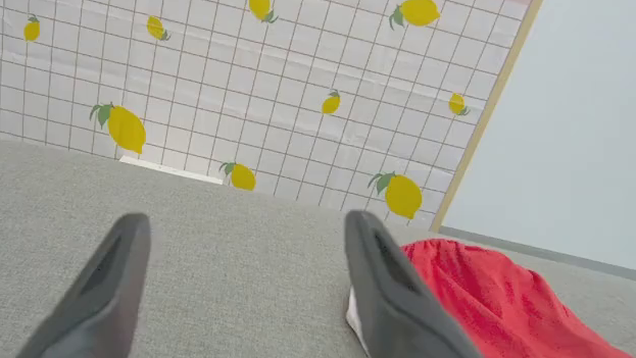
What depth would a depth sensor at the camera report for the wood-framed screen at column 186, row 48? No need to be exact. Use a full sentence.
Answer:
The wood-framed screen at column 186, row 48 sits 949 millimetres from the camera.
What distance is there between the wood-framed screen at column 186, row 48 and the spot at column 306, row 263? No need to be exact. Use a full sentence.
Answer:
The distance from the wood-framed screen at column 186, row 48 to the spot at column 306, row 263 is 668 millimetres.
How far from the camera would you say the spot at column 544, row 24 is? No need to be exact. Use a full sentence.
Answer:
Seen from the camera, the spot at column 544, row 24 lies at a depth of 1173 millimetres.
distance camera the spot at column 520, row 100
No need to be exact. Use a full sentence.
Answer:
The camera depth at the spot at column 520, row 100 is 1236 millimetres.
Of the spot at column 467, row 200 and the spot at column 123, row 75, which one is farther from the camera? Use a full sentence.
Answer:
Out of the spot at column 123, row 75 and the spot at column 467, row 200, the one further from the camera is the spot at column 467, row 200.
